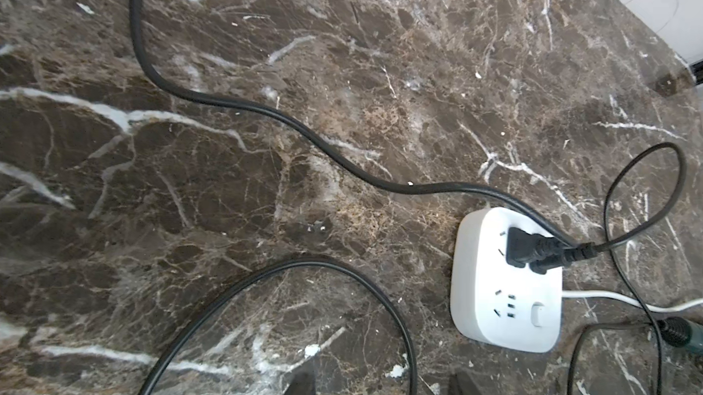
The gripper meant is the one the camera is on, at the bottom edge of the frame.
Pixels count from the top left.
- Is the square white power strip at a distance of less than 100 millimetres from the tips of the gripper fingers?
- Nope.
